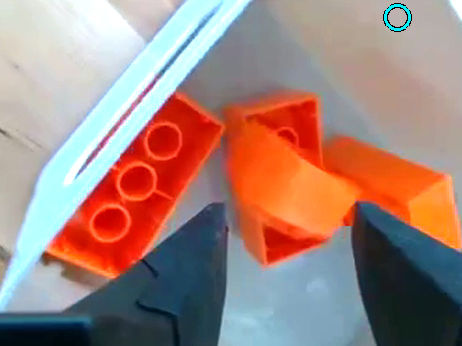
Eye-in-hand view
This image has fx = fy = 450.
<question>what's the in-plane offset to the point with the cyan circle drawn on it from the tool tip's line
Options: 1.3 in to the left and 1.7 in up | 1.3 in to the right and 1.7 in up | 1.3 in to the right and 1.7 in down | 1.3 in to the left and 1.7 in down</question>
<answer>1.3 in to the right and 1.7 in up</answer>
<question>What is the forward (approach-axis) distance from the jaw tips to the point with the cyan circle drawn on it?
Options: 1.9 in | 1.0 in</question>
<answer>1.9 in</answer>
